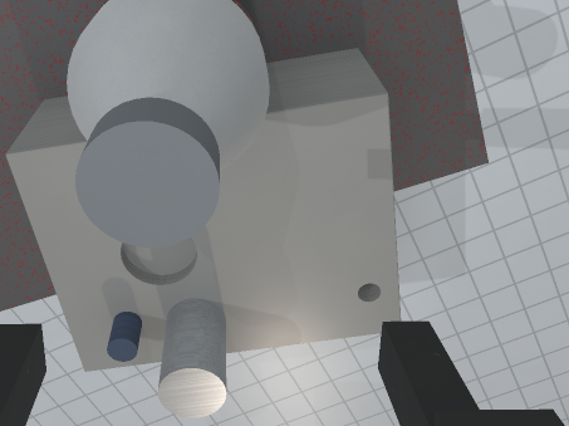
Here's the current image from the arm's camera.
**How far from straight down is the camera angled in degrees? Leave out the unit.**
32

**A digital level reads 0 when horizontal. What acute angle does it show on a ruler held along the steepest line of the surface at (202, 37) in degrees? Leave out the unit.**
66

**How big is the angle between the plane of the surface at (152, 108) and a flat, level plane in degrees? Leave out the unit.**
90

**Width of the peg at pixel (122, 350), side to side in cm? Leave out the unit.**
1.4

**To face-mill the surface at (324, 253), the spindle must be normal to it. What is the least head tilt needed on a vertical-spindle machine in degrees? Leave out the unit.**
0

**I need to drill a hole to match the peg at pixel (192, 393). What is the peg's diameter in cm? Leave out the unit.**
2.9

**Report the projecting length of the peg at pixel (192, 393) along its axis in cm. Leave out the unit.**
4.4

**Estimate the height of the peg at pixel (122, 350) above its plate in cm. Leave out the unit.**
1.8

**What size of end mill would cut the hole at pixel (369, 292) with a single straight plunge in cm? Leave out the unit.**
1.1

